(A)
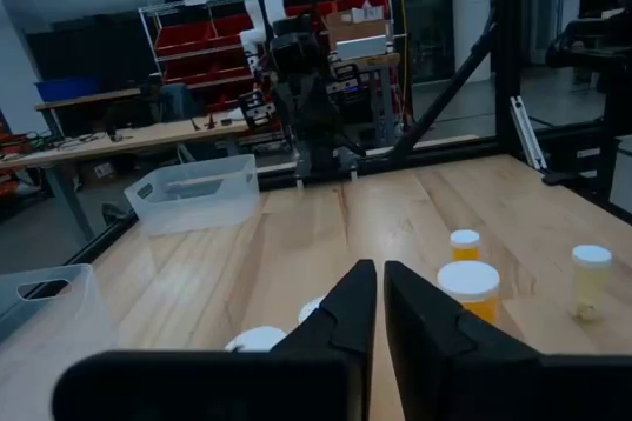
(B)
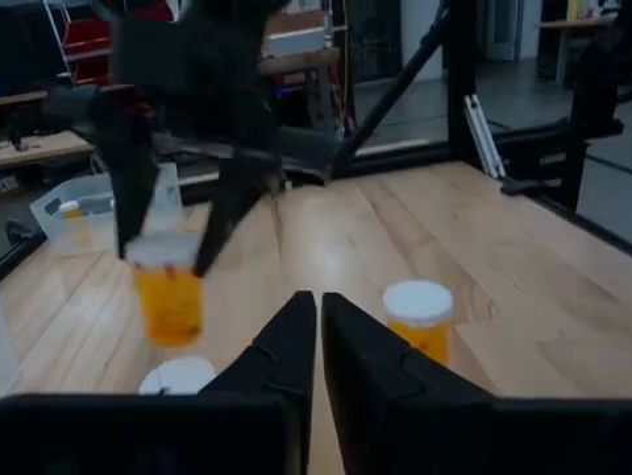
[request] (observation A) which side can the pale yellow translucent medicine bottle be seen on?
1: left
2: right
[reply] 2
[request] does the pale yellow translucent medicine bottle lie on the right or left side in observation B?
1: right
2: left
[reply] 2
